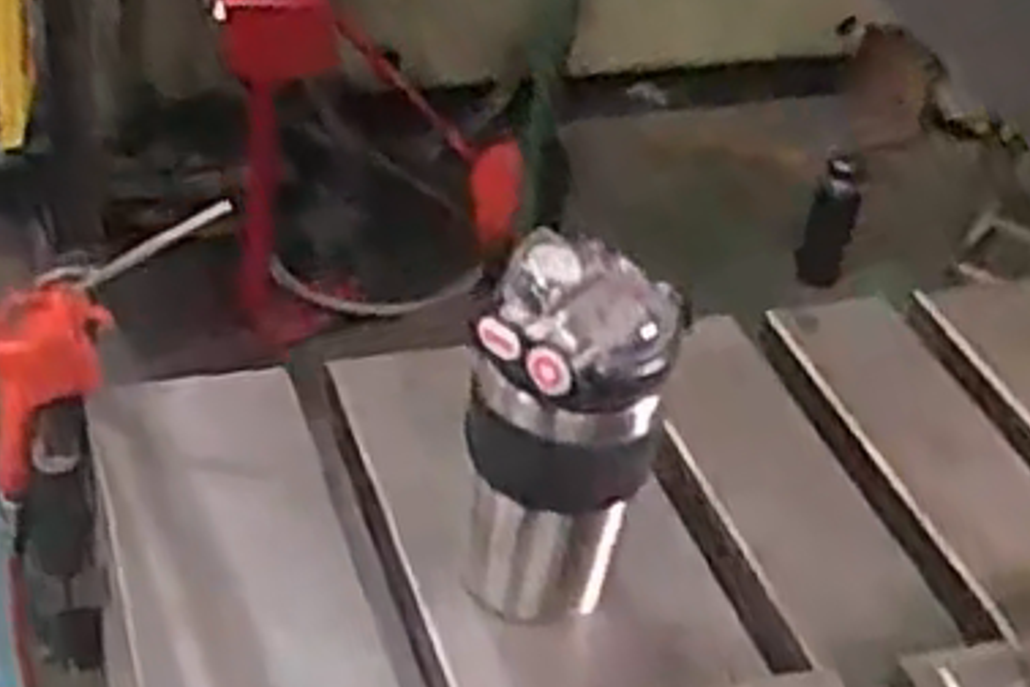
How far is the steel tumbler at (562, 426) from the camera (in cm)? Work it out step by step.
Endpoints: (595, 239), (506, 621)
Real size ~ 17.7 cm
Size in pixels = sqrt((595 - 506)**2 + (621 - 239)**2) = 392 px
Focal length ~ 1560 px
Depth = focal length * real size / size in pixels = 1560 * 17.7 / 392 = 70.4 cm
